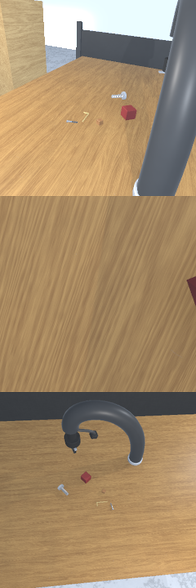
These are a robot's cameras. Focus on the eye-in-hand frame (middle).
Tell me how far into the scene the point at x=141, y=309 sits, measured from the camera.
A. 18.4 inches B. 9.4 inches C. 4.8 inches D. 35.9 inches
B. 9.4 inches
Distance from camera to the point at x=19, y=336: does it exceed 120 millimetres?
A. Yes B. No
A. Yes
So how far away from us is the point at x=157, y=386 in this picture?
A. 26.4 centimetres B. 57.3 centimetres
A. 26.4 centimetres
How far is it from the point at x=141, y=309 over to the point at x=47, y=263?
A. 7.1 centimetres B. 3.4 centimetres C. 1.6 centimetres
A. 7.1 centimetres
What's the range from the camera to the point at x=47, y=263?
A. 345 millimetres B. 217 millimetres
B. 217 millimetres
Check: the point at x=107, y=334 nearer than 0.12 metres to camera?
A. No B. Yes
A. No
